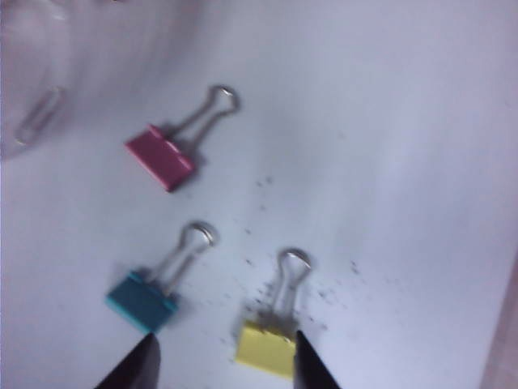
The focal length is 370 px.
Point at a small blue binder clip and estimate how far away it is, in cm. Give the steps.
Position in the image: (144, 303)
Edge pixels: (127, 318), (213, 232)
Apparent size = sqrt((213 - 127)**2 + (318 - 232)**2) = 122 px
Actual size ~ 4.7 cm
Depth = focal length * actual size / apparent size = 370 * 4.7 / 122 = 14.3 cm
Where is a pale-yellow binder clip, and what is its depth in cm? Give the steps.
Position in the image: (267, 344)
Edge pixels: (263, 369), (283, 250)
Apparent size = sqrt((283 - 263)**2 + (369 - 250)**2) = 121 px
Actual size ~ 4.8 cm
Depth = focal length * actual size / apparent size = 370 * 4.8 / 121 = 14.7 cm
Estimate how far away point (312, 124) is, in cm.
15.8
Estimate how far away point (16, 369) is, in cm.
16.1
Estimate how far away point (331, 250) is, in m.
0.158
